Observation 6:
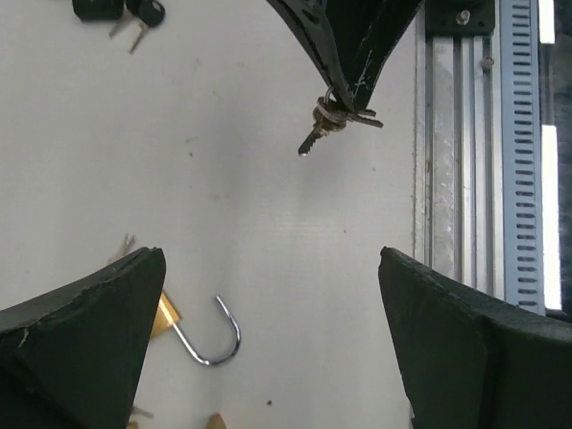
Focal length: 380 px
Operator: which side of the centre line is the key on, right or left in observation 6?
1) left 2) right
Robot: 1
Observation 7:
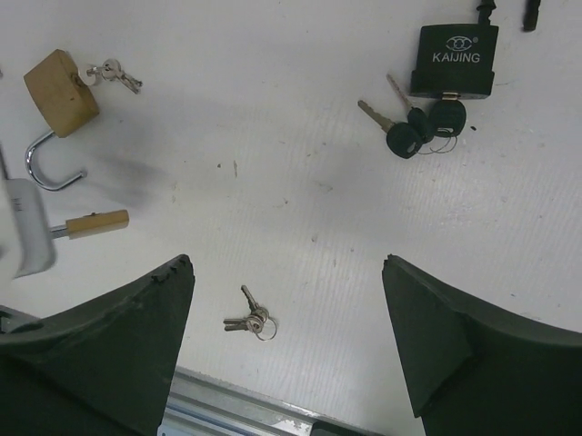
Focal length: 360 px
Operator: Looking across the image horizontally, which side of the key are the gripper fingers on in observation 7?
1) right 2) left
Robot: 2
